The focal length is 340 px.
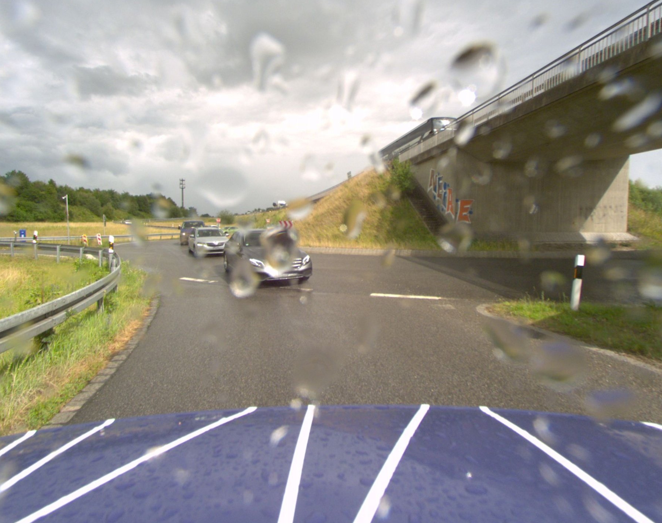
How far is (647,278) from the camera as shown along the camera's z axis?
10.5 metres

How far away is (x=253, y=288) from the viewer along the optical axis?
9095 mm

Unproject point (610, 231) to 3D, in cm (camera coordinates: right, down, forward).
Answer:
(1742, -196, 2201)

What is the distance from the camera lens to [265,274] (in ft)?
27.6

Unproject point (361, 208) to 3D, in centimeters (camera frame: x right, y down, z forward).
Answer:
(210, -377, 2363)

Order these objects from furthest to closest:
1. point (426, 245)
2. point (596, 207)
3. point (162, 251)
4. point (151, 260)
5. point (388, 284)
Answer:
point (596, 207) → point (162, 251) → point (426, 245) → point (151, 260) → point (388, 284)

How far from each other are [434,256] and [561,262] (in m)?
4.67

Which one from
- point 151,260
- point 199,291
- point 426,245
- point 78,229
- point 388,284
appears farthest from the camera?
point 78,229

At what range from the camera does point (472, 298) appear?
8051mm

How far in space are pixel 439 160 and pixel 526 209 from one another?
5.97 m

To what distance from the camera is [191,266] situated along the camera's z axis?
13515mm

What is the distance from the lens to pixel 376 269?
40.3 feet

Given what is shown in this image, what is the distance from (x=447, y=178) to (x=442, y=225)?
9.88ft

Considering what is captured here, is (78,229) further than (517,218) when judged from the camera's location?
Yes

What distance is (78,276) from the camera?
37.9 ft

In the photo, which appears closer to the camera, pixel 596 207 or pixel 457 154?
pixel 457 154

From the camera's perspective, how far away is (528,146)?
16.5 metres

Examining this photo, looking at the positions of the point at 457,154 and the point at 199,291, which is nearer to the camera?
the point at 199,291

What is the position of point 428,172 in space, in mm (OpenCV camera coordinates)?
(6878, -6391, 23993)

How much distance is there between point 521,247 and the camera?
648 inches

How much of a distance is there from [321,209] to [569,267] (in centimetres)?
2039

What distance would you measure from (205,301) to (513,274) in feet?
30.7

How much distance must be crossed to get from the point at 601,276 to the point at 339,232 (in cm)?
1376
